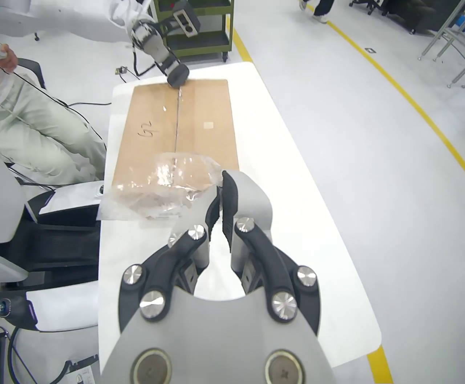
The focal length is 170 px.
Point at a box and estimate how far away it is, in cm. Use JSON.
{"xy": [203, 109], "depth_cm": 38.7}
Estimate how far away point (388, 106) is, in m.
1.487
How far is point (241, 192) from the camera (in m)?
0.102
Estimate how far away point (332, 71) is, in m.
1.679
